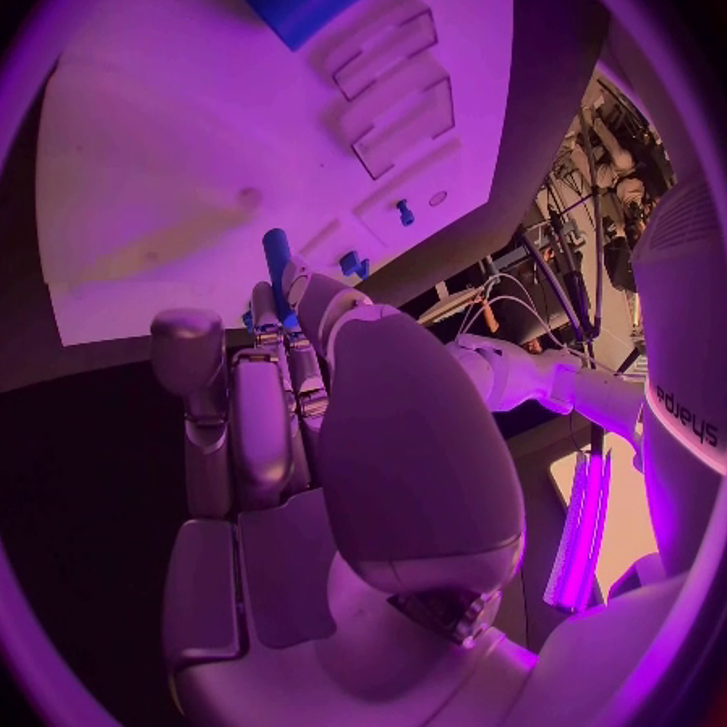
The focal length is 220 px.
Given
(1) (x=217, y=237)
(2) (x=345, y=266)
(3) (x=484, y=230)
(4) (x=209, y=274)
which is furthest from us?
(3) (x=484, y=230)

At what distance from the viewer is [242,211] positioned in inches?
4.88

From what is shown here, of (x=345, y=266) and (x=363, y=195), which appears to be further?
(x=345, y=266)

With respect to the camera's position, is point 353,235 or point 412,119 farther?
point 353,235

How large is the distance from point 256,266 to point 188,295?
2.84 inches

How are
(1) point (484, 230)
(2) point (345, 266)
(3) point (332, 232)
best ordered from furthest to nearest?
(1) point (484, 230)
(2) point (345, 266)
(3) point (332, 232)

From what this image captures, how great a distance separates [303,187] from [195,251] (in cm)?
9.3

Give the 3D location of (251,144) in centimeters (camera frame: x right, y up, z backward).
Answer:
(-6.1, 9.8, -8.8)

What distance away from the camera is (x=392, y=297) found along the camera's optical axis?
22.77 inches

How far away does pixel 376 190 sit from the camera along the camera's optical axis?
17.3 centimetres

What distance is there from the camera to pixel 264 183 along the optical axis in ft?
0.379

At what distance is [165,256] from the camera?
111 mm

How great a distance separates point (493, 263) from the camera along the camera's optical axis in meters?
1.146

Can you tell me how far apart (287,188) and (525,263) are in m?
1.626

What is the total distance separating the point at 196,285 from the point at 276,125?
0.139m

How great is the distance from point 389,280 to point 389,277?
0.019 m

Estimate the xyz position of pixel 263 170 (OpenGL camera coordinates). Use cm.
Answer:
(-6.1, 9.7, -10.6)

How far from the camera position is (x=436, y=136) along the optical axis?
114mm

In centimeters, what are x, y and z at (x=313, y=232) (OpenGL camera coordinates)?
(-4.7, 10.0, -18.9)

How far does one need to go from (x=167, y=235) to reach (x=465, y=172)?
0.907ft

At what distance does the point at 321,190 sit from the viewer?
146mm

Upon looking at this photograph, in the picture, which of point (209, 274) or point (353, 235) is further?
point (353, 235)

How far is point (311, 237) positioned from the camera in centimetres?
19.4
